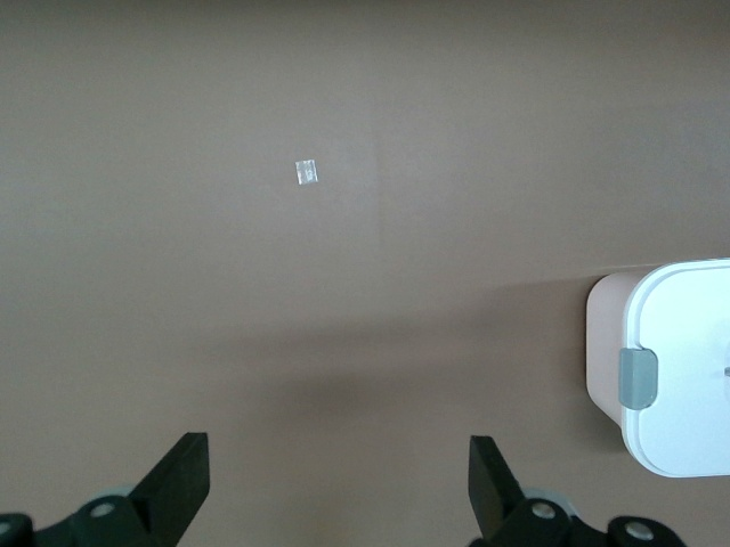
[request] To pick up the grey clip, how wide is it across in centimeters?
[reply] 3.7 centimetres
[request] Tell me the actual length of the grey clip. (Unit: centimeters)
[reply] 6.5 centimetres
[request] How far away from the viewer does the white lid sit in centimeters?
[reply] 45.4 centimetres
